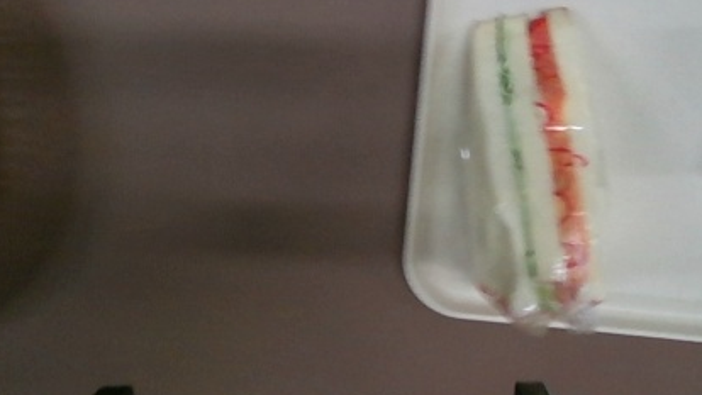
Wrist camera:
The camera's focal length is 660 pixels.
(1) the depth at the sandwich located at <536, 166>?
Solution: about 29 centimeters
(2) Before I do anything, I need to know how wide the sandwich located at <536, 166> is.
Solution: about 6 centimeters
